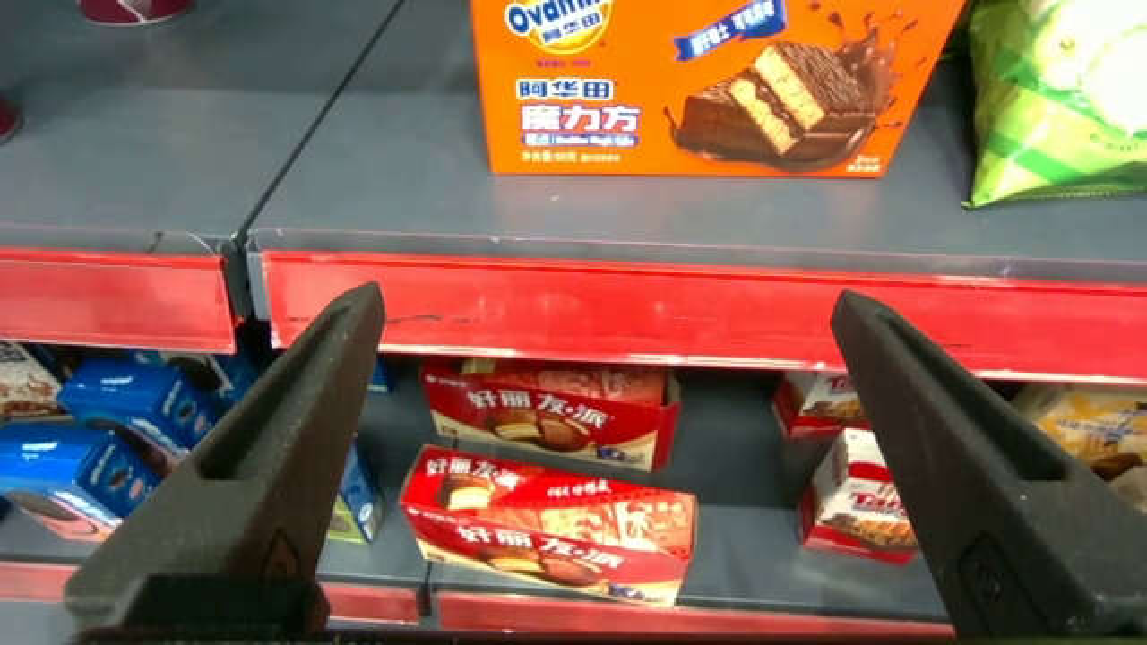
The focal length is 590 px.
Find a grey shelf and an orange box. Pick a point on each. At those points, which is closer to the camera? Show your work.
Grey shelf: at (359, 181), depth ≈ 26.6 cm
Orange box: at (717, 81), depth ≈ 23.5 cm
Compare the depths: 23.5 < 26.6
Answer: orange box
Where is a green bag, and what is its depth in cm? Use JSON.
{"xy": [1067, 99], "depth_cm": 23.4}
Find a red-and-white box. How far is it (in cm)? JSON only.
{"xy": [861, 491], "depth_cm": 49.6}
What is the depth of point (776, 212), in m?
0.25
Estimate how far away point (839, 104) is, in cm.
24.0
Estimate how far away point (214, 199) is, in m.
0.26
